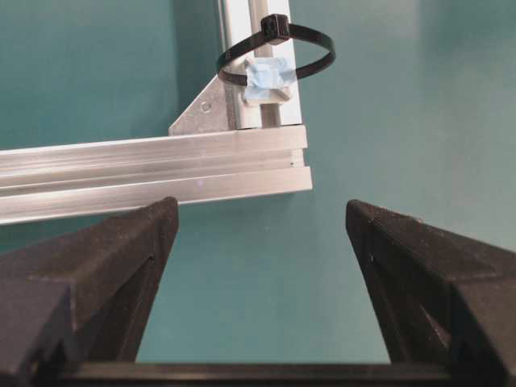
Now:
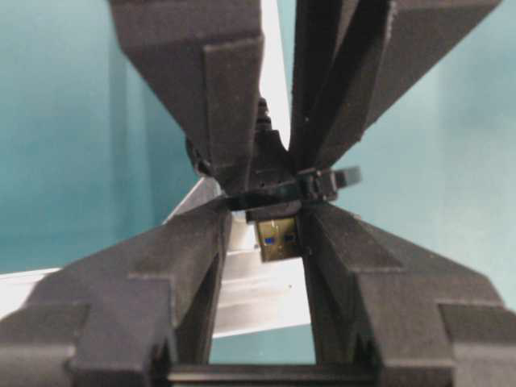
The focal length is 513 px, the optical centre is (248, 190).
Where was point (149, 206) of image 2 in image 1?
[171, 102]
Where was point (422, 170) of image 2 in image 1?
[400, 80]
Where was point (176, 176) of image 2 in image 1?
[194, 78]
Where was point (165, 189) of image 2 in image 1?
[185, 88]
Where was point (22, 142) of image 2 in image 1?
[66, 46]
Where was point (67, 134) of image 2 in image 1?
[103, 41]
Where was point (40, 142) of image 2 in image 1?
[81, 47]
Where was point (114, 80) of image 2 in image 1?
out of view
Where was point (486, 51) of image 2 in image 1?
out of view
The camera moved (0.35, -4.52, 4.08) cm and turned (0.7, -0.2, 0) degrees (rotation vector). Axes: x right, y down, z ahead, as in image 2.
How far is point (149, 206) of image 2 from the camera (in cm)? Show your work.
Same point in image 1: (171, 102)
Lens distortion: small
Corrected for the turn = (171, 102) rotated by (-0.7, 0.2, 0) degrees = (173, 108)
Parallax in y = 108 − 206 = -98 px
Pixels from centre = 108 − 190 = -82 px
Depth = (focal length × move down − pixels from centre × move ahead) ÷ parallax = (513 × (-4.52) − (-82) × 4.08) ÷ (-98) = (-2318.76 − (-334.56)) ÷ (-98) = -1984.2 ÷ (-98) = 20.2 cm
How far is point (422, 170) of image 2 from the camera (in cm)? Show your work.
Same point in image 1: (400, 80)
Lens distortion: small
Corrected for the turn = (400, 80) rotated by (-0.7, 0.2, 0) degrees = (402, 86)
Parallax in y = 86 − 170 = -84 px
Pixels from centre = 86 − 190 = -104 px
Depth = (focal length × move down − pixels from centre × move ahead) ÷ parallax = (513 × (-4.52) − (-104) × 4.08) ÷ (-84) = (-2318.76 − (-424.32)) ÷ (-84) = -1894.44 ÷ (-84) = 22.6 cm
